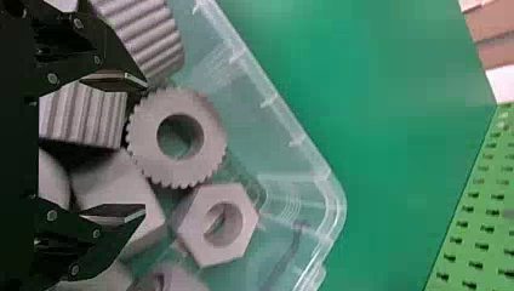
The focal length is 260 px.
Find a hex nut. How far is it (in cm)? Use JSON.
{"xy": [216, 245], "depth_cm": 29.8}
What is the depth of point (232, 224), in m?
0.329
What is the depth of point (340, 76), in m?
0.489
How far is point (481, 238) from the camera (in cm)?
59.9
